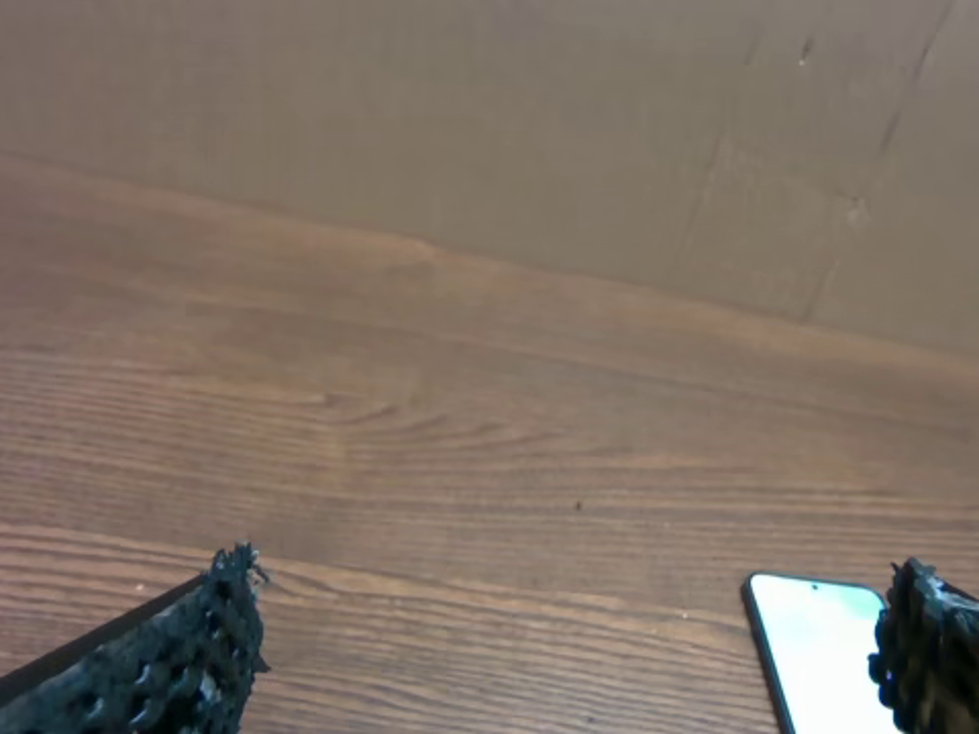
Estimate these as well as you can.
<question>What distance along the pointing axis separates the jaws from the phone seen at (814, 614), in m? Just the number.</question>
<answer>0.165</answer>
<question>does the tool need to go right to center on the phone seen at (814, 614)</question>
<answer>Yep</answer>
